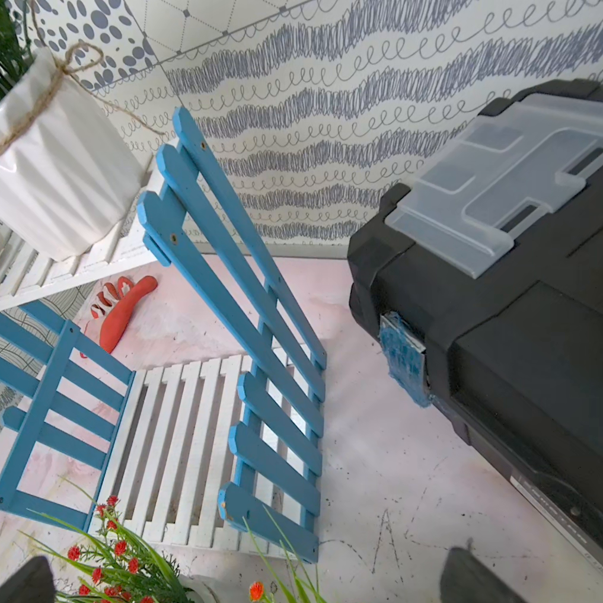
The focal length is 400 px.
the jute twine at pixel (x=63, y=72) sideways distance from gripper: 10.3 centimetres to the left
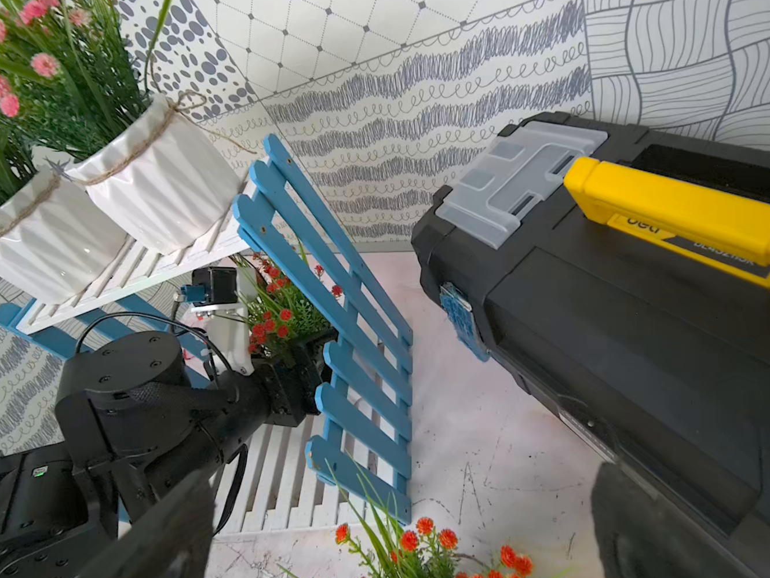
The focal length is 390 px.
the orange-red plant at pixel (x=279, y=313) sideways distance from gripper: 11.5 centimetres to the left
